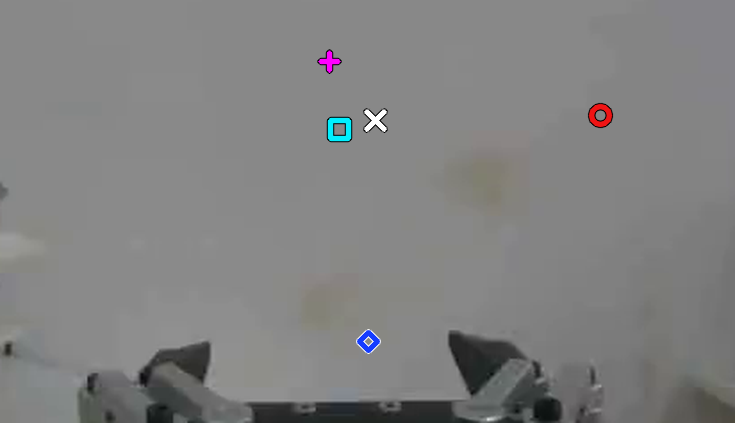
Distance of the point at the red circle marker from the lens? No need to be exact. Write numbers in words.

Six hundred seventy-one millimetres.

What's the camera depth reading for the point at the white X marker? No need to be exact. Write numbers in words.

Six hundred sixty-six millimetres.

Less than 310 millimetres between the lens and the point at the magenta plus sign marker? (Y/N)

N.

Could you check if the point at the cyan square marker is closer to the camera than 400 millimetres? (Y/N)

N.

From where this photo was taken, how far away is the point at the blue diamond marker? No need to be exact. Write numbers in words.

Six hundred seventy-six millimetres.

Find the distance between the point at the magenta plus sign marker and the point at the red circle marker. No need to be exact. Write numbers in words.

Three hundred seven millimetres.

